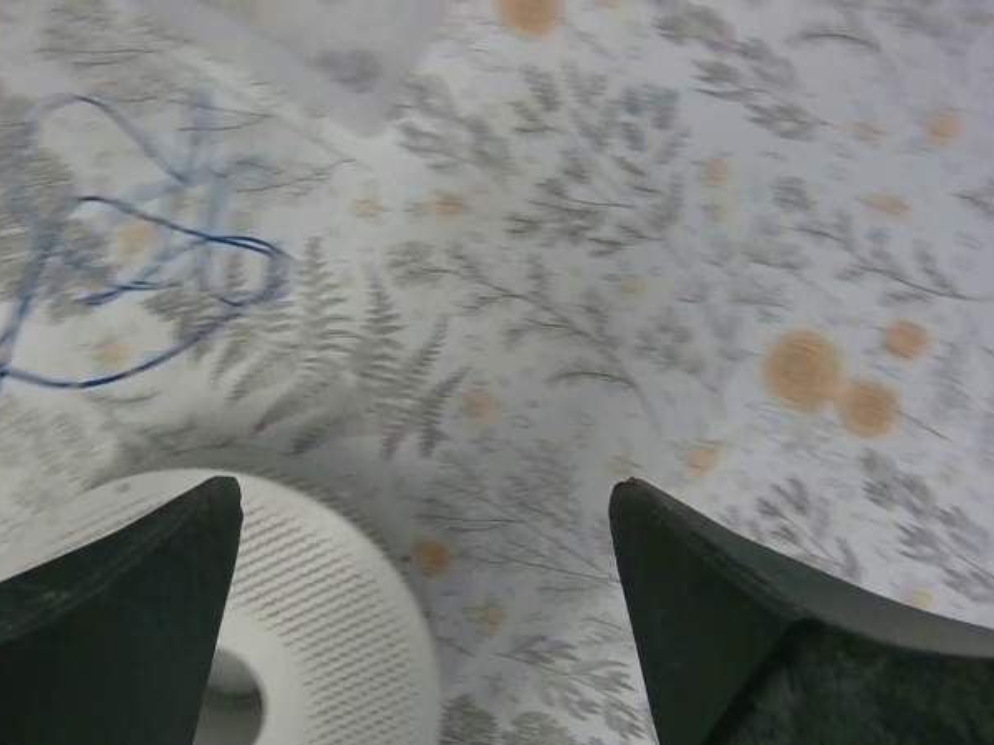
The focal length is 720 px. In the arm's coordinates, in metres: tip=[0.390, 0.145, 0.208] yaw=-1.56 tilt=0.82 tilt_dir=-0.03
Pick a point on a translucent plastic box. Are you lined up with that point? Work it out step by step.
Translucent plastic box: pixel (332, 48)
Going straight down, the gripper lands at: (412, 420)
Offset right in the picture ≈ -0.037 m
Offset up in the picture ≈ 0.178 m
Picture right, in the arm's axes = (cos(yaw), sin(yaw)) = (cos(-1.56), sin(-1.56)) = (0.011, -1.000)
Picture up, in the arm's axes = (-sin(yaw), cos(yaw)) = (1.000, 0.011)
Move = offset right × picture right + offset up × picture up = -0.037 × (0.011, -1.000) + 0.178 × (1.000, 0.011) = (0.178, 0.039) m
New position = tip + move = (0.390, 0.145) + (0.178, 0.039) = (0.568, 0.184) m
Length of the move = √(0.178² + 0.039²) = 0.182 m
Lined up (within 0.02 m)? 0.182 ≥ 0.02, so no
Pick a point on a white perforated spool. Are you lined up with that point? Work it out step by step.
White perforated spool: pixel (327, 633)
Going straight down, the gripper lands at: (412, 420)
Offset right in the picture ≈ -0.037 m
Offset up in the picture ≈ -0.083 m
Picture right, in the arm's axes = (cos(yaw), sin(yaw)) = (cos(-1.56), sin(-1.56)) = (0.011, -1.000)
Picture up, in the arm's axes = (-sin(yaw), cos(yaw)) = (1.000, 0.011)
Move = offset right × picture right + offset up × picture up = -0.037 × (0.011, -1.000) + (-0.083) × (1.000, 0.011) = (-0.083, 0.036) m
New position = tip + move = (0.390, 0.145) + (-0.083, 0.036) = (0.307, 0.181) m
Length of the move = √((-0.083)² + 0.036²) = 0.090 m
Lined up (within 0.02 m)? 0.090 ≥ 0.02, so no
